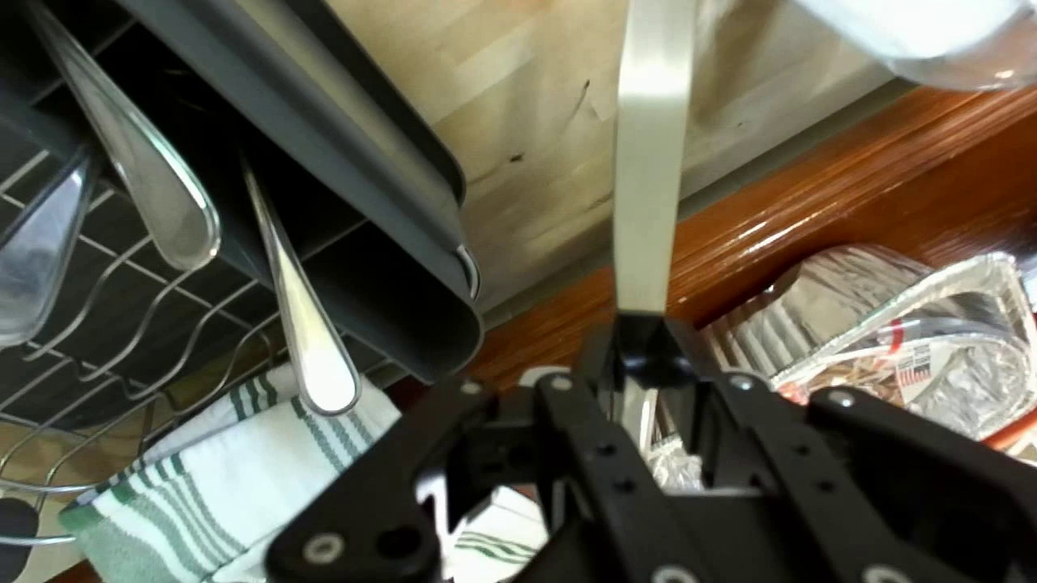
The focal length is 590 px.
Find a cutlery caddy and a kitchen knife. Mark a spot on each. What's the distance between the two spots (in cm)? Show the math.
Cutlery caddy: pixel (331, 169), depth: about 21.3 cm
Kitchen knife: pixel (651, 162), depth: about 13.9 cm
Gap across the image: about 10.0 cm
Depth gap = 21.3 - 13.9 = 7.4 cm
Distance = sqrt(gap across the image^2 + depth gap^2) = sqrt(10.0^2 + 7.4^2) = 12.4 cm
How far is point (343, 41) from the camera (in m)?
0.277
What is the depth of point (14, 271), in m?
0.157
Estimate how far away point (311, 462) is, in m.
0.352
